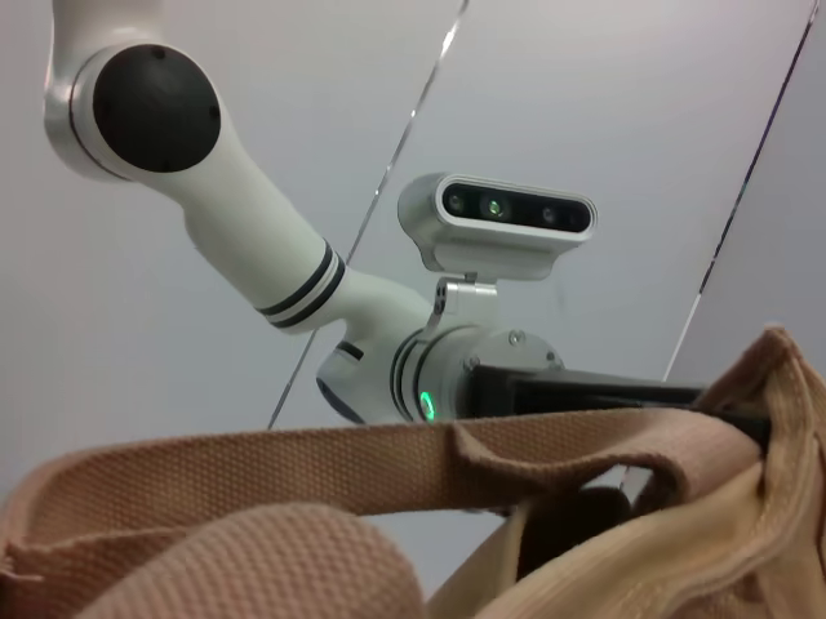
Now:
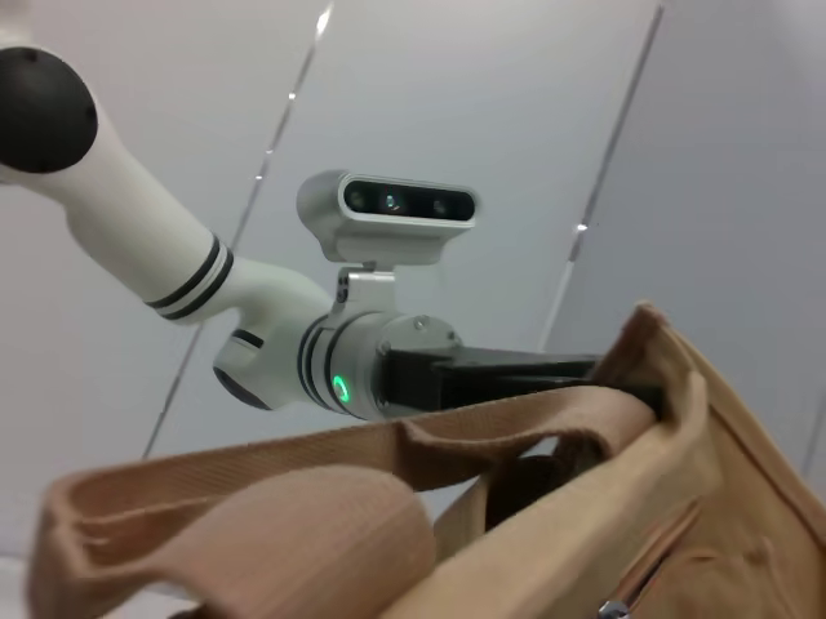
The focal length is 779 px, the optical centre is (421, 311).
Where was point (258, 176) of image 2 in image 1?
[377, 190]
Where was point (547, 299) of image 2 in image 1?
[671, 332]
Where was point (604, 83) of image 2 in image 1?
[746, 104]
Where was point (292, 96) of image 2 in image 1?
[413, 113]
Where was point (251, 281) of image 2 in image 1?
[359, 293]
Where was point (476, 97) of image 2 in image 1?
[605, 116]
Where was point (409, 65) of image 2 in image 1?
[537, 81]
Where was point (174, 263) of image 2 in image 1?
[285, 270]
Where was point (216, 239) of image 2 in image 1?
[329, 248]
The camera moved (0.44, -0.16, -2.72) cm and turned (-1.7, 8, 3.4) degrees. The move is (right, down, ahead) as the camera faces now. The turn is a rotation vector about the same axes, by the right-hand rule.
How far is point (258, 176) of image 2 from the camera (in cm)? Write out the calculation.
In image 1: (377, 190)
Lens distortion: small
With the camera's turn undone = (377, 190) rotated by (1.7, -8, -3.4) degrees = (258, 170)
Shift in y = 170 - 176 = -6 px, too small to triangulate
Estimated depth ~ 86.0 cm
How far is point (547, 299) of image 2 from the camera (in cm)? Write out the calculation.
In image 1: (671, 332)
Lens distortion: small
With the camera's turn undone = (671, 332) rotated by (1.7, -8, -3.4) degrees = (556, 297)
Shift in x = 556 - 547 = 9 px, too small to triangulate
Estimated depth ~ 101.7 cm
